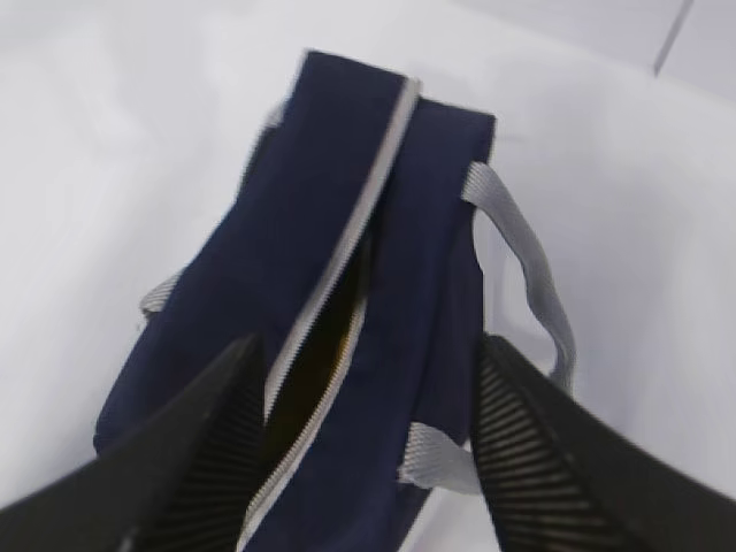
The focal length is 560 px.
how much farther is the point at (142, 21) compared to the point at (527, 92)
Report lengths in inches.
3.9
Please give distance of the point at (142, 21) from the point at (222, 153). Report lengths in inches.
8.9
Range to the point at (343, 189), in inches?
9.5
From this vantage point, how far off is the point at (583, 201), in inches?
18.7
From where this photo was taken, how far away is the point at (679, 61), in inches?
19.3
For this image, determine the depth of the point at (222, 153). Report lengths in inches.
21.2
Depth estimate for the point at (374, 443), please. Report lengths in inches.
8.2
